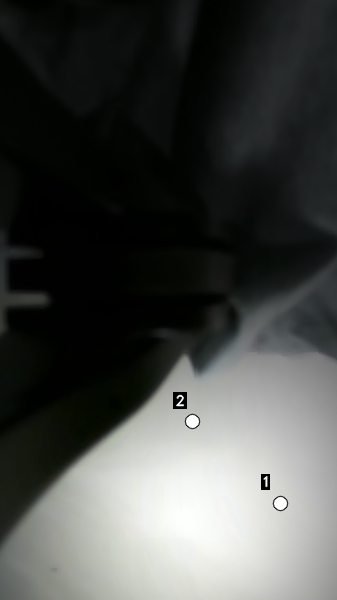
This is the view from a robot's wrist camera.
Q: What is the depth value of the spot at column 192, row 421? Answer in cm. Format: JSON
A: {"estimate_cm": 33.1}
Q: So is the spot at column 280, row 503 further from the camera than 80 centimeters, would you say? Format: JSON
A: {"estimate": false}
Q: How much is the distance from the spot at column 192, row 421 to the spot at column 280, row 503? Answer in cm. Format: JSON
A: {"estimate_cm": 9.9}
